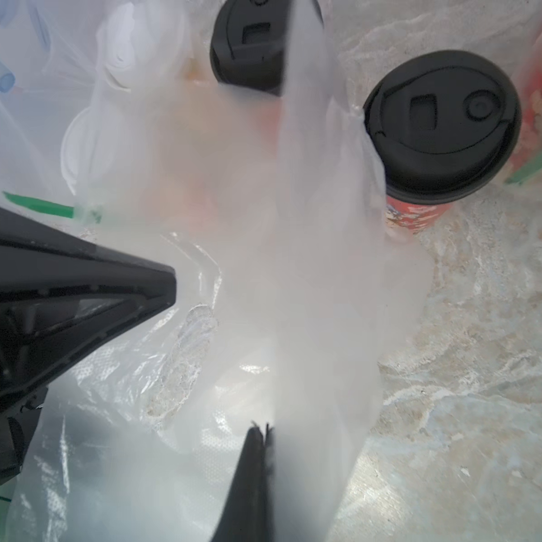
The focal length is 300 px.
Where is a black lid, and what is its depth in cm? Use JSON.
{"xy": [441, 108], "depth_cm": 17.5}
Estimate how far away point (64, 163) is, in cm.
25.8
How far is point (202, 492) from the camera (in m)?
0.367
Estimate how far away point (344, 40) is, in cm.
39.1
